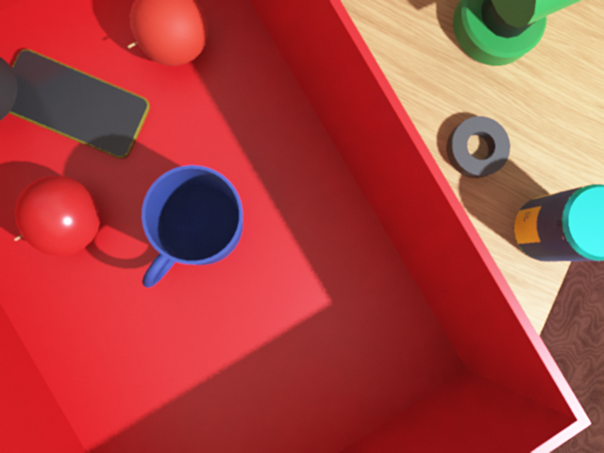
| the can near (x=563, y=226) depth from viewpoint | 0.56m |
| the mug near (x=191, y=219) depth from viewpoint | 0.63m |
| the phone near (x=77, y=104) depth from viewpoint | 0.62m |
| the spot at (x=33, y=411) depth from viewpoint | 0.54m |
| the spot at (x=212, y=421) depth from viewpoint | 0.62m |
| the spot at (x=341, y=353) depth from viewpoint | 0.63m |
